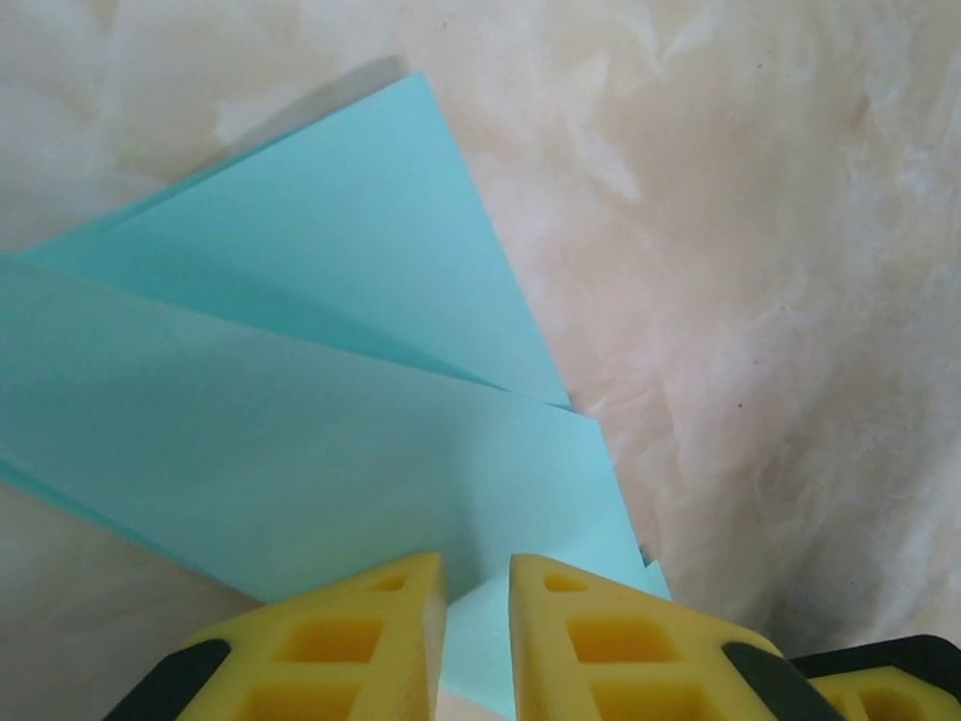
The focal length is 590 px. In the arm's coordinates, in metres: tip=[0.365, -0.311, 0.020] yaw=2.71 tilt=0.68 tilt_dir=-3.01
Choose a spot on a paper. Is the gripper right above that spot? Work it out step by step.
Paper: pixel (301, 406)
Where the gripper would land: (462, 571)
Gap right in the image ≈ -0.026 m
Gap up in the image ≈ 0.030 m
Image right, in the arm's axes = (cos(yaw), sin(yaw)) = (cos(2.71), sin(2.71)) = (-0.908, 0.418)
Image up, in the arm's axes = (-sin(yaw), cos(yaw)) = (-0.418, -0.908)
Move = gap right × image right + gap up × image up = -0.026 × (-0.908, 0.418) + 0.030 × (-0.418, -0.908) = (0.011, -0.038) m
Goal = tip + move = (0.365, -0.311) + (0.011, -0.038) = (0.376, -0.349) m
Length of the move = √(0.011² + (-0.038)²) = 0.040 m
Lined up (within 0.02 m)? 0.040 ≥ 0.02, so no
